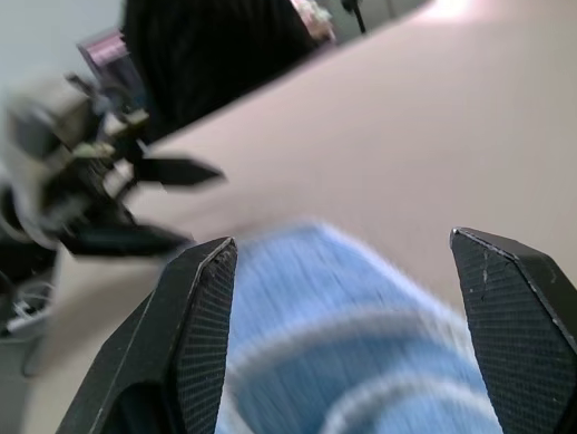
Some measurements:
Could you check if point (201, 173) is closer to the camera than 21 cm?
No
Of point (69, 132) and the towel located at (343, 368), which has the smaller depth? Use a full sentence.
Point (69, 132) and the towel located at (343, 368) differ in depth, and the closer of them is the towel located at (343, 368).
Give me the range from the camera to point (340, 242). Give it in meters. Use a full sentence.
Relative to the camera, point (340, 242) sits at a depth of 0.25 m.
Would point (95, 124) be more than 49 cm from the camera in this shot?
No
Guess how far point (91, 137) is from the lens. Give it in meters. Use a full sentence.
Measured from the camera, point (91, 137) is 0.30 m away.
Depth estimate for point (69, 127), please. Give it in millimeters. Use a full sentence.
Point (69, 127) is at a depth of 271 mm.
